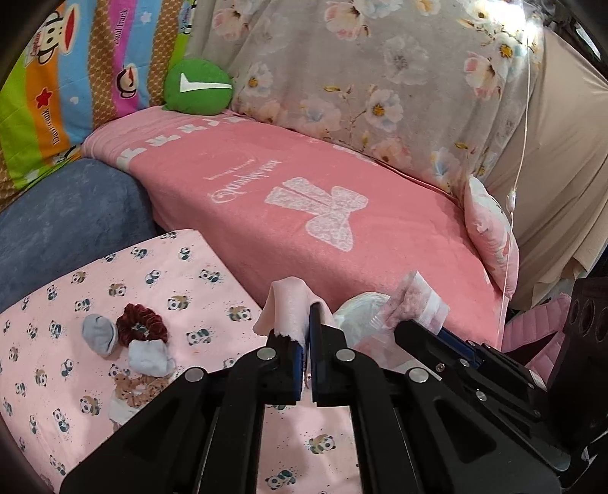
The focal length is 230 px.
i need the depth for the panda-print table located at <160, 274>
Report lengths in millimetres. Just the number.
336

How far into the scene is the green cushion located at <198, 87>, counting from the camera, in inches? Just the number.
31.0

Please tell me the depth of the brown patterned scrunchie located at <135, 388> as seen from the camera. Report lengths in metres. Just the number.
0.180

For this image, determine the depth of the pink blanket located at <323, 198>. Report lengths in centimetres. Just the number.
57.9

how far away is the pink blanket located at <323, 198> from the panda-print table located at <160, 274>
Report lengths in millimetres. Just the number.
413

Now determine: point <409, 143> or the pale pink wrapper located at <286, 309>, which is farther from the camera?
point <409, 143>

